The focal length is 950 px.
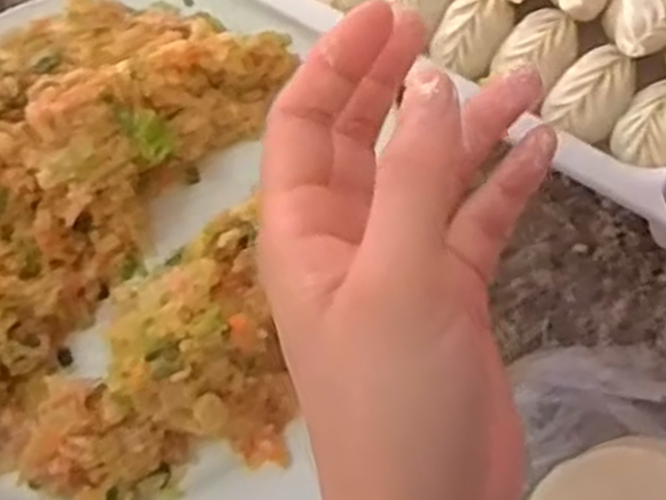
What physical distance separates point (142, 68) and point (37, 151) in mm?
50

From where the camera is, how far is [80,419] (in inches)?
13.76

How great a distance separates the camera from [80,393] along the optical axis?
0.350 m

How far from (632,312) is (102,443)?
0.651ft

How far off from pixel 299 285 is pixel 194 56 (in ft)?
0.565

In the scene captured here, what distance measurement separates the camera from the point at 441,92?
0.232 meters

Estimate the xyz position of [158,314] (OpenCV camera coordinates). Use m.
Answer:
(-0.058, 0.021, 0.337)

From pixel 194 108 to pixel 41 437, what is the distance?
0.133m

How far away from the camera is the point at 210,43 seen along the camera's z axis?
37.7 cm

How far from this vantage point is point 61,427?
1.148ft

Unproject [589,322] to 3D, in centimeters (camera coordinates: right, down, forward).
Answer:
(10.0, 2.8, 36.4)

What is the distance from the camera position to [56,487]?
14.32 inches

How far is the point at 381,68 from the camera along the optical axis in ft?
0.912

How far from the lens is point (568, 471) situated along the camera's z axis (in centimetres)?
33.4

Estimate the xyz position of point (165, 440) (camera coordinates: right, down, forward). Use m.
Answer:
(-0.058, 0.067, 0.358)

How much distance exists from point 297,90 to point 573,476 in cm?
17.2

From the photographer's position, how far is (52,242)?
1.237 ft
